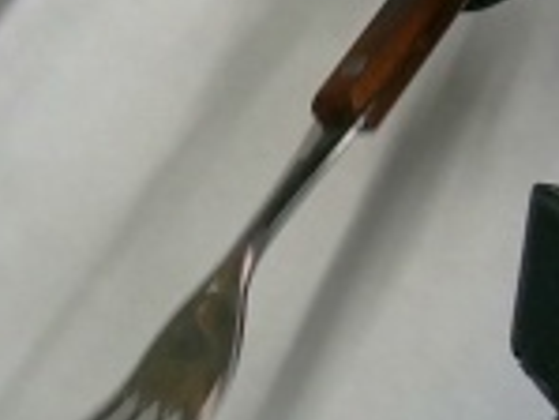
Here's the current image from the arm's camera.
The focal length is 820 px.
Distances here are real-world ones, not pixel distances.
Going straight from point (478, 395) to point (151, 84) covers 12 cm.
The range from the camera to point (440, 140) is 24 cm.
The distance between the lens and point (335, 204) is 22 cm.
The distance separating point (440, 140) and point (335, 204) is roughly 4 cm.
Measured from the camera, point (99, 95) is 23 cm away.
